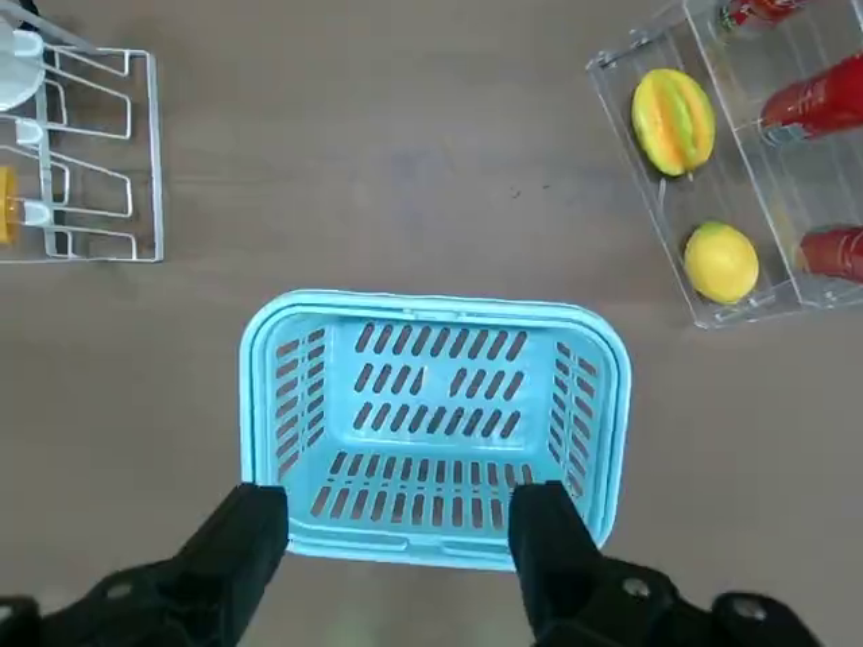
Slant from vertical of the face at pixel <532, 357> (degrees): 85
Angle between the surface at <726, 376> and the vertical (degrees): 90
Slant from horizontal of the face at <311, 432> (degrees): 86
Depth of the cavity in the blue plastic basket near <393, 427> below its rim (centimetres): 18.1
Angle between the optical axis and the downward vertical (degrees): 9
